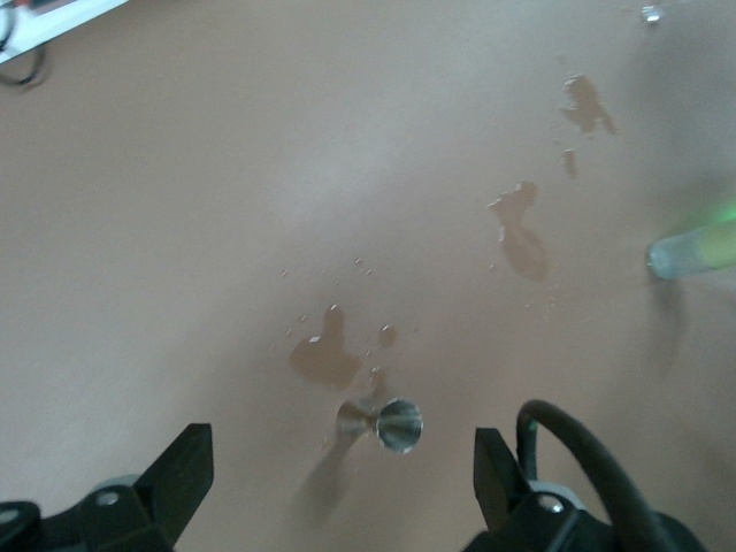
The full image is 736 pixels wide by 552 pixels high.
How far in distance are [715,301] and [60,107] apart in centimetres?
107.4

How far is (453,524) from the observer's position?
0.54m

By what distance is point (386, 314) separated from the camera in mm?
561

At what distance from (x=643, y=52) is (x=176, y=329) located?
1046mm

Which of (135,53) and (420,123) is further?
(420,123)

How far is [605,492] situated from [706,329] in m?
0.90

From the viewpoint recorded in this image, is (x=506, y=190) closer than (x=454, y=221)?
No

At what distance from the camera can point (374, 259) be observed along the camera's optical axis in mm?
571

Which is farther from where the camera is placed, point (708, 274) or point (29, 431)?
point (708, 274)

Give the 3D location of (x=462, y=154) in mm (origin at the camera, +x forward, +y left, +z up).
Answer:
(667, -137, 189)

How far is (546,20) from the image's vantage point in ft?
2.69

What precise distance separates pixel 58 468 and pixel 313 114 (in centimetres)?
47.3

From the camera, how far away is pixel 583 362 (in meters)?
0.68

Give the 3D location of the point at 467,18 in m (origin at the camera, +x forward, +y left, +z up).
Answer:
(0.735, -0.159, 0.435)

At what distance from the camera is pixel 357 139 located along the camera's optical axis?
23.53 inches

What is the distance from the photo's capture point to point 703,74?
3.293 ft

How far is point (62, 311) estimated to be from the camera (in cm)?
42.4

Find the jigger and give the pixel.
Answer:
[391,424]
